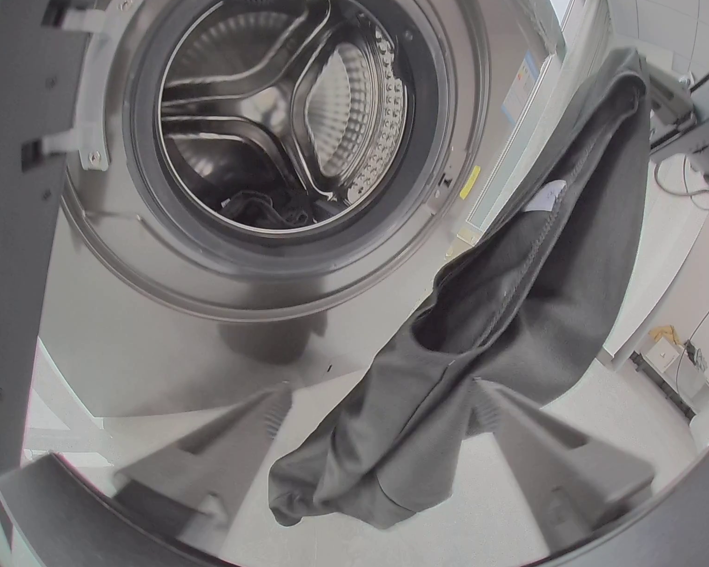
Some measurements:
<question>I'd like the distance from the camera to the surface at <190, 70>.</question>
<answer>~26.8 cm.</answer>
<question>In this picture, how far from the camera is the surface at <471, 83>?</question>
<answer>~21.5 cm.</answer>
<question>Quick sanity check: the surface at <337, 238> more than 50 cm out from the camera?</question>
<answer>No.</answer>
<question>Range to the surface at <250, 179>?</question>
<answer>~44.4 cm.</answer>
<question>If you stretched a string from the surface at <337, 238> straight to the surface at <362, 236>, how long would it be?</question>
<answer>~3.6 cm.</answer>
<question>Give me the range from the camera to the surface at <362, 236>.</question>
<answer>~30.2 cm.</answer>
